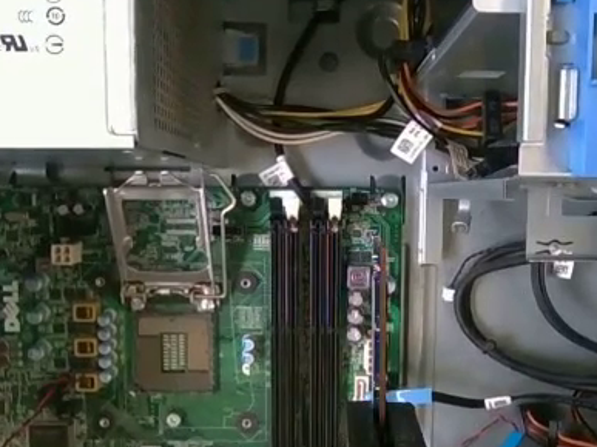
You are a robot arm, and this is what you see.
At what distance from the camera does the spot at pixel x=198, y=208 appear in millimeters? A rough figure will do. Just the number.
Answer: 295
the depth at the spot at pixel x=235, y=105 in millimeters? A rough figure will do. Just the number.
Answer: 300
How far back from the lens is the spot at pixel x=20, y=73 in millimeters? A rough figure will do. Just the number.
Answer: 172
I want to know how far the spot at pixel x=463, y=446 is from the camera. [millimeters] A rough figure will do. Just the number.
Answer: 329
